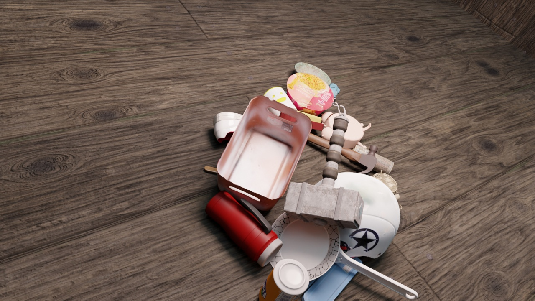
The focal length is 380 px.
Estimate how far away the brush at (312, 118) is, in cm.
125.7
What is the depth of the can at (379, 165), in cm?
126.8
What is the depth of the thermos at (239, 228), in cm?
94.1
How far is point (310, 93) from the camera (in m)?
1.330
